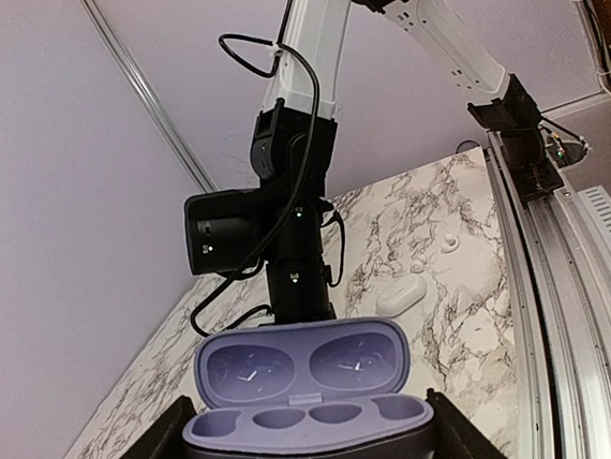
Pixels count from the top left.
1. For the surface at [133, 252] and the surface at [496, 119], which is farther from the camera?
the surface at [133, 252]
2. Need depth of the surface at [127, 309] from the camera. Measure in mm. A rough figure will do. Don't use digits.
seven hundred seventeen millimetres
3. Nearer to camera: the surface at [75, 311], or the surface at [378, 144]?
the surface at [75, 311]
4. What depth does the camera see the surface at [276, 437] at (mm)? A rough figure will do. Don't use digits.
seventy-two millimetres
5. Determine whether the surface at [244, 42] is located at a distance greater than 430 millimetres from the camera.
yes
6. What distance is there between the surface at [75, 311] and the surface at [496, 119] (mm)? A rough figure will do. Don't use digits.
eight hundred fifteen millimetres
